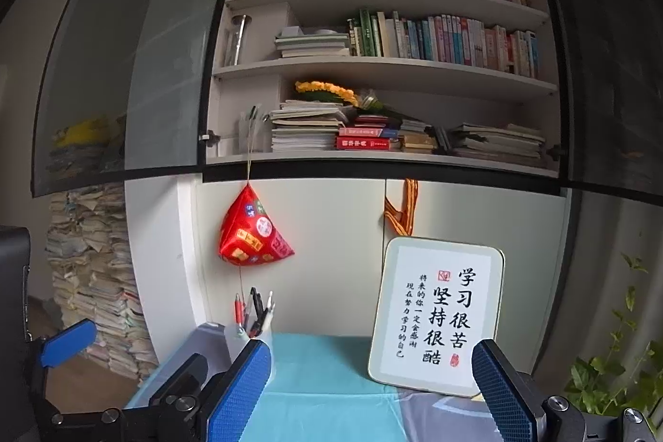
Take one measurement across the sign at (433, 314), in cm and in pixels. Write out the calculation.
True size ≈ 19.0 cm
Edges: (378, 306), (496, 325)
Size in the image = √((496 - 378)² + (325 - 306)²) = 120 px
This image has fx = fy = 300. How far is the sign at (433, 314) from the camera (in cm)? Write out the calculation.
Distance = focal length × true size / size in the image = 300 × 19.0 / 120 = 47.5 cm
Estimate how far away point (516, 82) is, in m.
0.653
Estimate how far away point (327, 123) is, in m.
0.710
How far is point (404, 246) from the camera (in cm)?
47.7
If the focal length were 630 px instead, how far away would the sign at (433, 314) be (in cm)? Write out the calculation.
Distance = focal length × true size / size in the image = 630 × 19.0 / 120 = 99.8 cm
